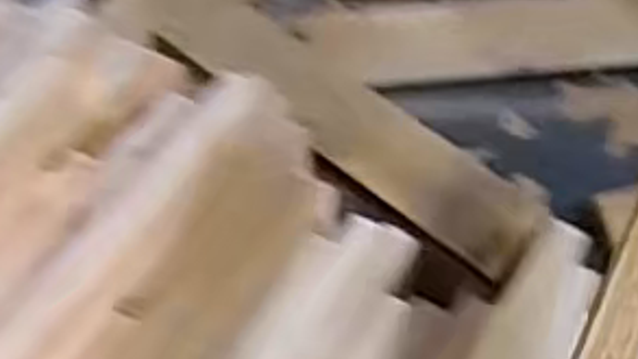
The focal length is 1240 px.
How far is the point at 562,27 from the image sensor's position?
0.83 meters

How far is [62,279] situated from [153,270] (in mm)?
49

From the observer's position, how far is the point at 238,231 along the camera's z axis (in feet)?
2.16

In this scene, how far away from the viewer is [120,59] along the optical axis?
758 mm

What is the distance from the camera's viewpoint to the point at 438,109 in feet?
2.62

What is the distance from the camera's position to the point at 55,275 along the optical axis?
0.61 m

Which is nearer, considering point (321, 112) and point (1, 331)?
point (1, 331)

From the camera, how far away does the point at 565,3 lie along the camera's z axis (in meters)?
0.84

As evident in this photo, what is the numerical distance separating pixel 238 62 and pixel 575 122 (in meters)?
0.22

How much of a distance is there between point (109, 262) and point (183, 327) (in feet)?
0.17

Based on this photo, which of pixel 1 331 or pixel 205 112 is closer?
pixel 1 331

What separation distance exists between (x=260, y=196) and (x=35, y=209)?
12.3 cm

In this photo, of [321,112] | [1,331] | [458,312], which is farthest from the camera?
[321,112]

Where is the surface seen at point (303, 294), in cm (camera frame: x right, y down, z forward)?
(-0.8, 6.1, 65.7)

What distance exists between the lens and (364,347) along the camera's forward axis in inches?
25.26

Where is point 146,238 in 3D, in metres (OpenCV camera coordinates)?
(-0.089, 0.030, 0.639)

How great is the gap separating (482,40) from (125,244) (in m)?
0.31

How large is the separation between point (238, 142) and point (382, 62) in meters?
0.17

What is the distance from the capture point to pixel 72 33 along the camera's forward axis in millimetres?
697

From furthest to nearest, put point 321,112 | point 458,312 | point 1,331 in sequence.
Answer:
point 321,112
point 458,312
point 1,331

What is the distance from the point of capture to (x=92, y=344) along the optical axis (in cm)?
61.5

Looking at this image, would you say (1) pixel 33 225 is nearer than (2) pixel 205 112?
Yes

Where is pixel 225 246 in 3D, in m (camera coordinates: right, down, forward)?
(-0.050, 0.036, 0.654)
